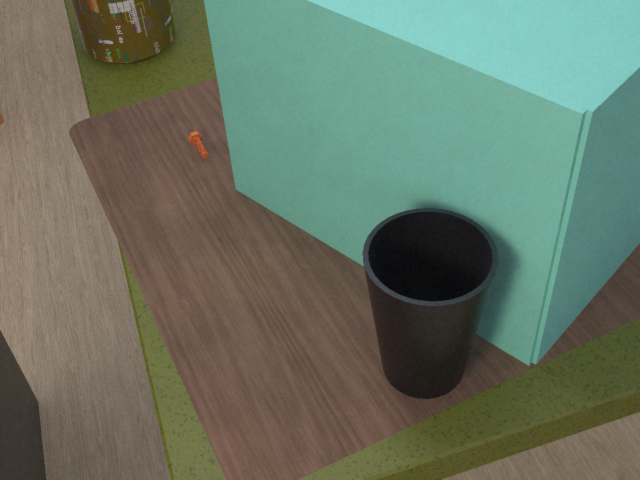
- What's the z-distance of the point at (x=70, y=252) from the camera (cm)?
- around 190.8 cm
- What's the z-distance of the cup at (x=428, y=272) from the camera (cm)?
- around 49.4 cm
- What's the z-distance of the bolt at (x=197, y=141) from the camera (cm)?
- around 67.0 cm
